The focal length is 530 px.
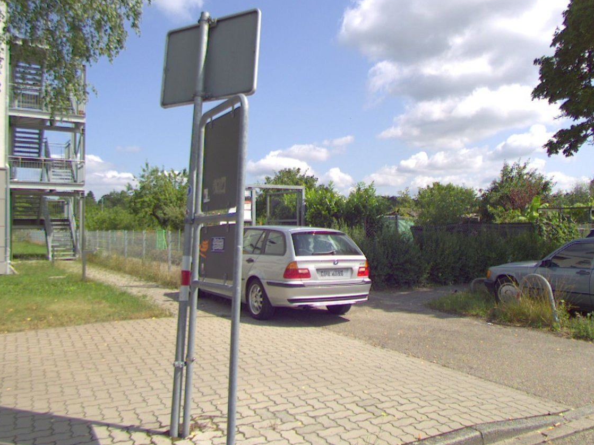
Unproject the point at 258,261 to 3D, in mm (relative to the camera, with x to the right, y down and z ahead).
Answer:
(-588, 577, 8112)

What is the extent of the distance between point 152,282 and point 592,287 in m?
9.39

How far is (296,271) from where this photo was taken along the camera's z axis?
24.9 ft

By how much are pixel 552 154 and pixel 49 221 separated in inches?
844

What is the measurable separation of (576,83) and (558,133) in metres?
1.72

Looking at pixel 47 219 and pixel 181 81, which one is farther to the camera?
pixel 47 219

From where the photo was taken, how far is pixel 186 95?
3.96 meters

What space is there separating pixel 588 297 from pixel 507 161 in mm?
24725

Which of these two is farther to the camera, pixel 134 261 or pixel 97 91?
pixel 134 261

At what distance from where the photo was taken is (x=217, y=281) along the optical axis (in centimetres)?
938

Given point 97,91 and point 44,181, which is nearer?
point 97,91

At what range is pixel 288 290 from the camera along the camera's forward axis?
24.4 ft

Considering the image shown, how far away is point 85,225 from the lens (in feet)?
147

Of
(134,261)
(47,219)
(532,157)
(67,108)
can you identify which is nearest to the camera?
(67,108)

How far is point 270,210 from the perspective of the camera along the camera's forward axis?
14.3 m

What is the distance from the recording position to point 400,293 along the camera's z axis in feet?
36.5

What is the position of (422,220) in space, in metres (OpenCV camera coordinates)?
(3.75, -0.05, 15.75)

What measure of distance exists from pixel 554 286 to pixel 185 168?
1234 inches

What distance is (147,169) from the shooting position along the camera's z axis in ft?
117

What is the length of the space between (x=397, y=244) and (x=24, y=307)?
7.66 meters

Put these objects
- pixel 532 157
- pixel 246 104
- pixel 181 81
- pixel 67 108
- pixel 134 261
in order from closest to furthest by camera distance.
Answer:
pixel 246 104, pixel 181 81, pixel 67 108, pixel 134 261, pixel 532 157

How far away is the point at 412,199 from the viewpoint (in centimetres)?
1612

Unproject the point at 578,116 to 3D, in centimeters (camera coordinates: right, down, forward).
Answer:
(684, -248, 1271)
